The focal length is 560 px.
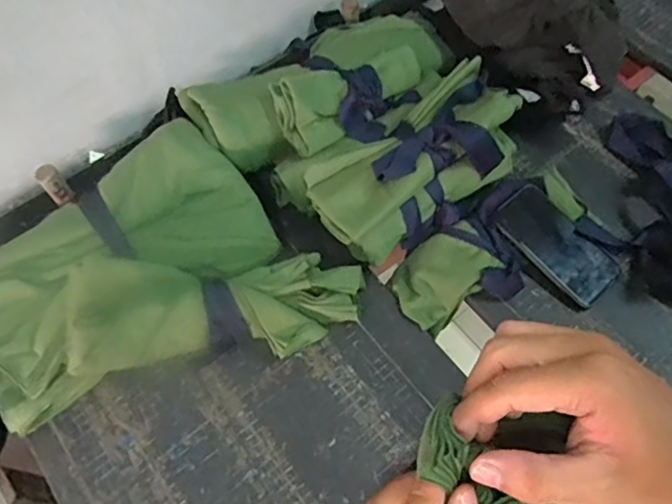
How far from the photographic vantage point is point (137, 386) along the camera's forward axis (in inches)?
23.77

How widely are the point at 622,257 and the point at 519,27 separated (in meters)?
0.297

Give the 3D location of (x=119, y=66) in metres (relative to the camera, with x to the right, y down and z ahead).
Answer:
(-0.268, -0.229, 0.697)

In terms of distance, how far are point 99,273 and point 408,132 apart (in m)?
0.358

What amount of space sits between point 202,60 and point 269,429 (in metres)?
0.480

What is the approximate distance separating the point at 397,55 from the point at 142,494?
22.34 inches

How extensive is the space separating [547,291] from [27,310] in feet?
1.831

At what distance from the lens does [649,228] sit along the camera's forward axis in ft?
2.110

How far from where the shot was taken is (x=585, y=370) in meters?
0.251

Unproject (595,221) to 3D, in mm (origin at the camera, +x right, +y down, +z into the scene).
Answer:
(313, -37, 674)

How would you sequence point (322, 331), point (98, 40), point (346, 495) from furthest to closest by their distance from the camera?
point (98, 40)
point (322, 331)
point (346, 495)

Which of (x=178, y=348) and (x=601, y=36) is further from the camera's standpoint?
(x=601, y=36)

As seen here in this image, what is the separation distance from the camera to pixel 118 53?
2.252 feet

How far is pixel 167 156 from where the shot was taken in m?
0.633

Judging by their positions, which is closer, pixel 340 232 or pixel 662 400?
pixel 662 400

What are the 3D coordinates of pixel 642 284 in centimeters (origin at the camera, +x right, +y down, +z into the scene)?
(34.9, 3.7, 63.4)

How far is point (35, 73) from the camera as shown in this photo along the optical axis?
65.4 cm

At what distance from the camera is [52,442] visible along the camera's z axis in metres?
0.576

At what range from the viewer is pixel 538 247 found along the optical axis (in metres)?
0.643

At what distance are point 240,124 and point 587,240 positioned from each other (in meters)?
0.427

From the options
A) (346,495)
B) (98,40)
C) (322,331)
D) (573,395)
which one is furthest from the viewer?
(98,40)

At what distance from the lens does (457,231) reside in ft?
2.108

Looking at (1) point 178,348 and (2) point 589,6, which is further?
(2) point 589,6
